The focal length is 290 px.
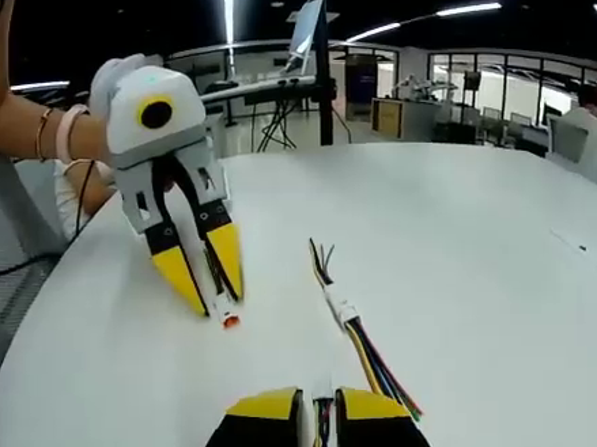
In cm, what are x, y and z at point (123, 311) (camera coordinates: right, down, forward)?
(-13.1, 6.0, 17.6)

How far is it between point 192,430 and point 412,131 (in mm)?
5327

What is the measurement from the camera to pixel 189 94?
0.18 m

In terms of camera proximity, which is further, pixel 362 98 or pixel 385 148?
pixel 362 98

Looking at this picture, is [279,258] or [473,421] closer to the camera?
[473,421]

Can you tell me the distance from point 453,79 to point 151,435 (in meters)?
6.96

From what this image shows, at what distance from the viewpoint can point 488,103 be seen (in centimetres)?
452.7

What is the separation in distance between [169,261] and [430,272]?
0.602ft

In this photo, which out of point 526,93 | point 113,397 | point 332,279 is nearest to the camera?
point 113,397

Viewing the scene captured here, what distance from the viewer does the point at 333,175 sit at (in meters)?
0.41

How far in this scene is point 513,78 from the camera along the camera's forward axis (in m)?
3.90

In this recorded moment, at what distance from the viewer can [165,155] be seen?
205mm

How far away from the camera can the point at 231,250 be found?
184mm

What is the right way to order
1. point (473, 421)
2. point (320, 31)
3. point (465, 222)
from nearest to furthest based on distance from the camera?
point (473, 421)
point (465, 222)
point (320, 31)

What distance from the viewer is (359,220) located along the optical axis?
27.6 cm

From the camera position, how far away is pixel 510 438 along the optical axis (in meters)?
0.07

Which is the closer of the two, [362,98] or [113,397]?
[113,397]

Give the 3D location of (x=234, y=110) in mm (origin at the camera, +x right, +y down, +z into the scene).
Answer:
(-1222, -2185, 5106)

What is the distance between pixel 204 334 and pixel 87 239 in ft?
0.86

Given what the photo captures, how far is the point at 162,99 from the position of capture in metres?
0.16

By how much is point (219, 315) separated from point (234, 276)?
27mm

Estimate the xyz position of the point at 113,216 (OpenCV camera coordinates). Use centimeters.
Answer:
(-26.9, -1.9, 35.5)

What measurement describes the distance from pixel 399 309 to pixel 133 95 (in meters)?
0.22
